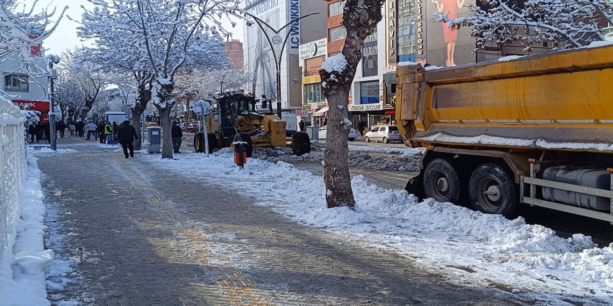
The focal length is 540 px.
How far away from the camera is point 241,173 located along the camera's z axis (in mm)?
15617

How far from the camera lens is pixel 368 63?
5462cm

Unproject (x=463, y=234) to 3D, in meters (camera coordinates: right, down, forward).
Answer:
(2.18, 1.14, 7.52)

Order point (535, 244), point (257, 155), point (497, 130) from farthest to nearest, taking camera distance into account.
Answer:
point (257, 155), point (497, 130), point (535, 244)

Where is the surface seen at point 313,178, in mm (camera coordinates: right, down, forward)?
(179, 618, 13070)

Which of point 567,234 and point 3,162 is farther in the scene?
point 567,234

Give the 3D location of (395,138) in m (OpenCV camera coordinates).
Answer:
(6.12, -1.00, 37.16)

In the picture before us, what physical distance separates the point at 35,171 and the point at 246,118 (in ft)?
31.7

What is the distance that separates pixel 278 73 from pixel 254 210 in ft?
62.1

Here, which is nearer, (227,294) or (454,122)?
(227,294)

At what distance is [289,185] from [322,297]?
778 centimetres

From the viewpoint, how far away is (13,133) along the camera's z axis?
841cm

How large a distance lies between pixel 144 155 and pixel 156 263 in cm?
1912

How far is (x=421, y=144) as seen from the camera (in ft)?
34.4

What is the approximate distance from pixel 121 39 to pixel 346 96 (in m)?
20.3

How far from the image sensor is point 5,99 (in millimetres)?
7734

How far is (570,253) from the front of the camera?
19.9 ft

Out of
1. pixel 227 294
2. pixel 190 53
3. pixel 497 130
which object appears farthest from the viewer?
pixel 190 53

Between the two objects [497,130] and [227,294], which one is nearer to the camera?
[227,294]

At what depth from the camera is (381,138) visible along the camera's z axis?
38.2 m

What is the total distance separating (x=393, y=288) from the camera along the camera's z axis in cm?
528

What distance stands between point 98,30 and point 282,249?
71.9 ft

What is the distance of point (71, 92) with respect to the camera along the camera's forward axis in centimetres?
7112
